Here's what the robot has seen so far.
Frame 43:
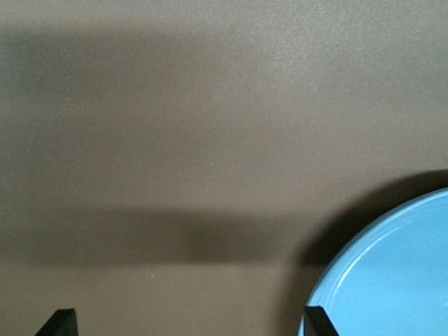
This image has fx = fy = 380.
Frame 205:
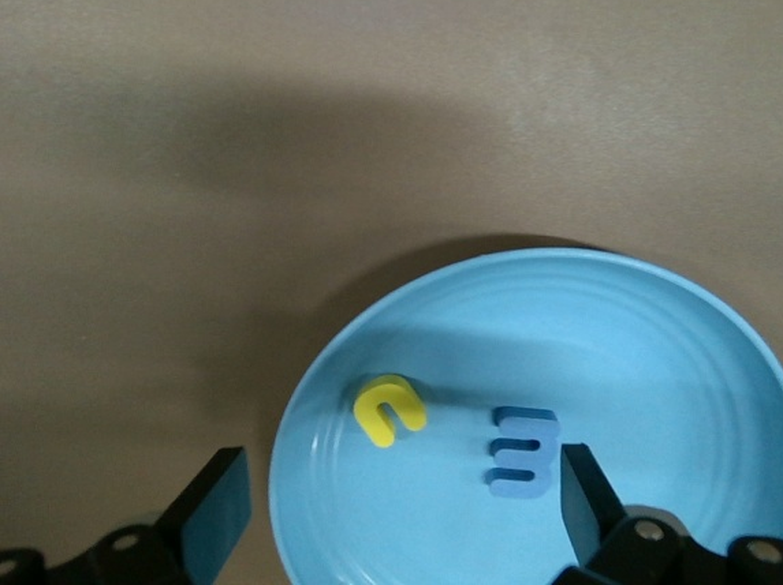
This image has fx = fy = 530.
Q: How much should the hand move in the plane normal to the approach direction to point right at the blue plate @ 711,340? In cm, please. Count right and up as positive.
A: (10.9, 2.7)
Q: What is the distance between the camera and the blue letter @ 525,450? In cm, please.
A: 20.5
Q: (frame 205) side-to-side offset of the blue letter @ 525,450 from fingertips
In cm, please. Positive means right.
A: 4.4
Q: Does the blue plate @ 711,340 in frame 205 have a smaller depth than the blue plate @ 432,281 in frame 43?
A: Yes.
